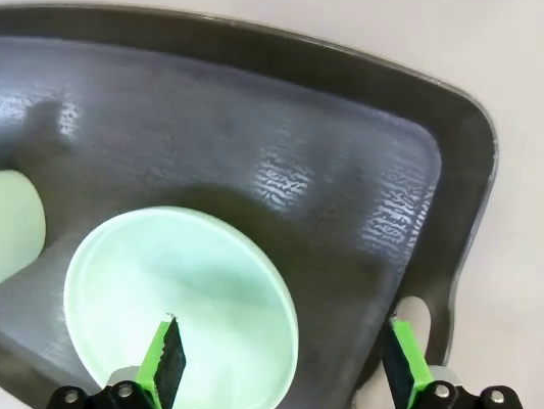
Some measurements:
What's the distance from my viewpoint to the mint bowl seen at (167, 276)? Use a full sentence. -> The mint bowl seen at (167, 276) appears at a camera distance of 18.0 cm.
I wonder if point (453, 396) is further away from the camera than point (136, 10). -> no
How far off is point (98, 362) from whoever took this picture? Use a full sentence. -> The distance between the lens and point (98, 362) is 16.4 cm.
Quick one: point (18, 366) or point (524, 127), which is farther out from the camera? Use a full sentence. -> Of point (524, 127) and point (18, 366), the one sitting further away is point (18, 366).
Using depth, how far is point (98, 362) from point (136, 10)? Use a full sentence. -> distance from point (98, 362) to point (136, 10) is roughly 17.7 cm
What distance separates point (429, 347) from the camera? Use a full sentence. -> The scene depth at point (429, 347) is 16.5 cm.
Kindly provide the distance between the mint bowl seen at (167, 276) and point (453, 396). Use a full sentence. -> Taking depth into account, the mint bowl seen at (167, 276) and point (453, 396) are 14.1 cm apart.
